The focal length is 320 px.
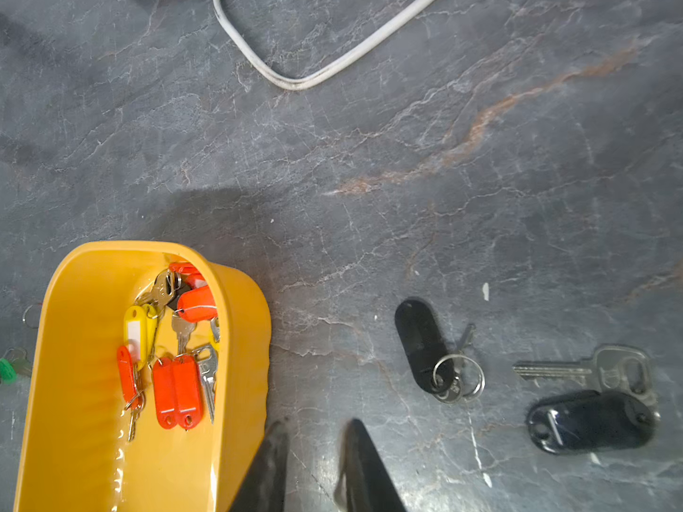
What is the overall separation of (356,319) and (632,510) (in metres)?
0.15

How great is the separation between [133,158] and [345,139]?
0.702ft

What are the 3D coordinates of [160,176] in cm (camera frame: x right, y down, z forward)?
(-16.4, -6.7, 27.2)

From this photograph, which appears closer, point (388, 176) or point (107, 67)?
point (388, 176)

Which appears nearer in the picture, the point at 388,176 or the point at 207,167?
the point at 388,176

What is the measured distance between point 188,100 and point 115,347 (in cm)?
20.7

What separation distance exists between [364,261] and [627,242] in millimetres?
130

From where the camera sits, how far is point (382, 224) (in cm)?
20.4

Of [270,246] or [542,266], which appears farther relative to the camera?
[270,246]

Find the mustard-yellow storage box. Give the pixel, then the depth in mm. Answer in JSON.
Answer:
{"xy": [77, 407], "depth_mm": 226}

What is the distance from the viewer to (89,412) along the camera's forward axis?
0.23m

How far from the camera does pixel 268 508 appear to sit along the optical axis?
6.4cm

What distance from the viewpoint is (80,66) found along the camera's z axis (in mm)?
329

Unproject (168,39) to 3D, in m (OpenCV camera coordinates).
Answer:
(-0.166, -0.192, 0.285)

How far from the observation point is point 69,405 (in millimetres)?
221

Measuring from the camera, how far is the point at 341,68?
0.720ft

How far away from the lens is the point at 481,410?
0.584 feet

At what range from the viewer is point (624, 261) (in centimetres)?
16.4
